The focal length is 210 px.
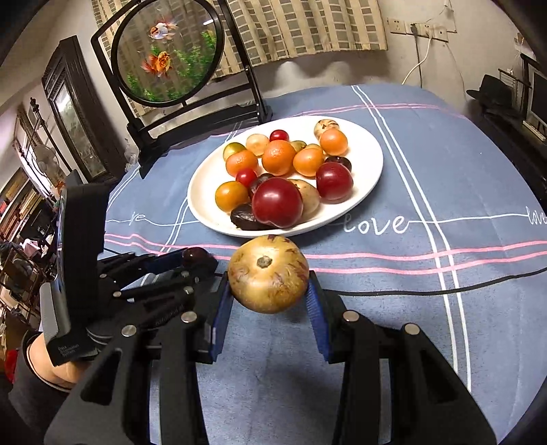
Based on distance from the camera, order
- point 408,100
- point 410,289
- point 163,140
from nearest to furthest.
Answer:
point 410,289 < point 408,100 < point 163,140

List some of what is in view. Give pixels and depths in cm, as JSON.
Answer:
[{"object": "tan round fruit", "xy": [268, 274], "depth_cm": 10.7}]

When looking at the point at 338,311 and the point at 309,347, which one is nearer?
the point at 338,311

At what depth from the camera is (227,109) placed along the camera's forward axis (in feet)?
1.375

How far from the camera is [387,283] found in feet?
0.466

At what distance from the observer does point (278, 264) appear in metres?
0.109

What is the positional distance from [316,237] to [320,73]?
982 mm

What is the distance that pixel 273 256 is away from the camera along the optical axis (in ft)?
0.367

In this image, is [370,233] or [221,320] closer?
[221,320]

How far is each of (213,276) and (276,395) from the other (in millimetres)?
128

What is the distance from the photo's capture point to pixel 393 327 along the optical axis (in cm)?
12.1

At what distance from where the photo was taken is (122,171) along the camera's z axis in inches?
50.09

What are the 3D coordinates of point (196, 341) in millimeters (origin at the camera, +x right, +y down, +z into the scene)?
(-28, 44, 66)

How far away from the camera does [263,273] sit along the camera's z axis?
0.108 meters

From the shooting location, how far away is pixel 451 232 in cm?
14.2

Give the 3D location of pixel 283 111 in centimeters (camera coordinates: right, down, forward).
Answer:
(3.0, -26.1, 44.0)

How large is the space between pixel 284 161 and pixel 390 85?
441 mm

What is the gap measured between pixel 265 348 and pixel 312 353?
3.7 centimetres
